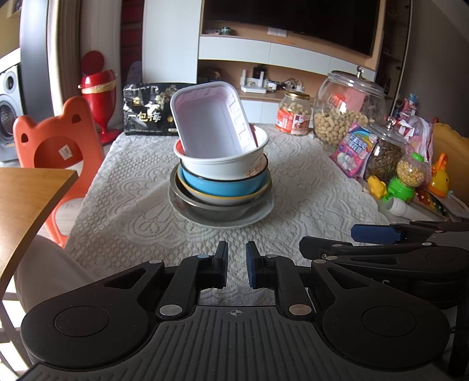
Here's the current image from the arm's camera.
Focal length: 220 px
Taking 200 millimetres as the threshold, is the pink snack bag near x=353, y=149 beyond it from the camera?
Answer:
Yes.
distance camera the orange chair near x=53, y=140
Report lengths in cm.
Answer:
51.8 centimetres.
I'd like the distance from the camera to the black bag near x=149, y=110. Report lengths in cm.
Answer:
57.9 centimetres.
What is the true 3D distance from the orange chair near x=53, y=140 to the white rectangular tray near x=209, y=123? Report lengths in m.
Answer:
0.575 metres.
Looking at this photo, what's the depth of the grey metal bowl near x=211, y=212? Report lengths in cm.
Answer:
31.4 centimetres.
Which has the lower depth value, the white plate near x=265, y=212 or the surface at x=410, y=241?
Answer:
The surface at x=410, y=241.
